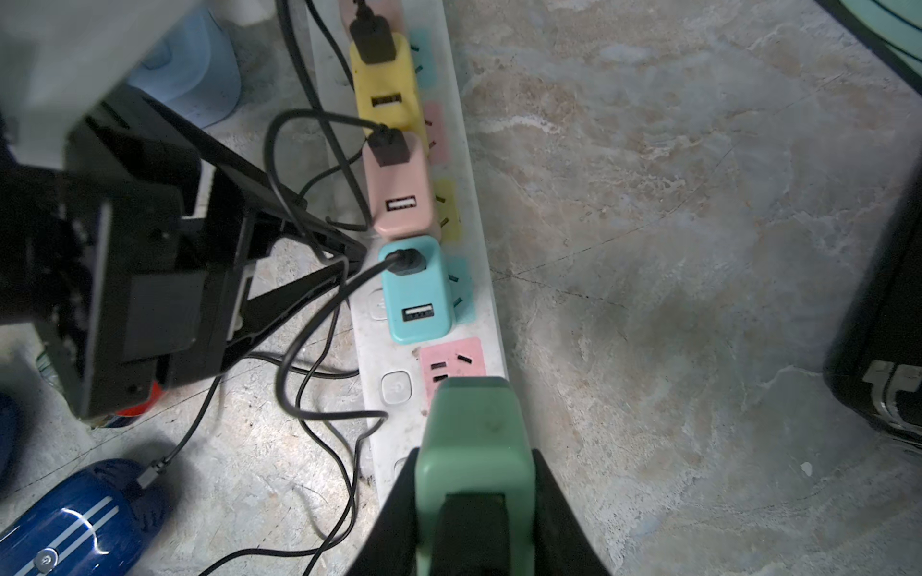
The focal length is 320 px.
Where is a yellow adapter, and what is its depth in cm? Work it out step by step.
Position in the image: (385, 82)
Edge pixels: (357, 104), (418, 92)
Apparent size = sqrt((418 - 357)^2 + (104 - 92)^2) = 62 px
True size: about 2.6 cm
Distance from the camera = focal length * true size / apparent size = 320 * 2.6 / 62 = 13.4 cm
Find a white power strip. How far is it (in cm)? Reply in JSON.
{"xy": [401, 370], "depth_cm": 17.2}
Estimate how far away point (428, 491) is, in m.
0.070
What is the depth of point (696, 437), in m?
0.211
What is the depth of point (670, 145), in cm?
22.6
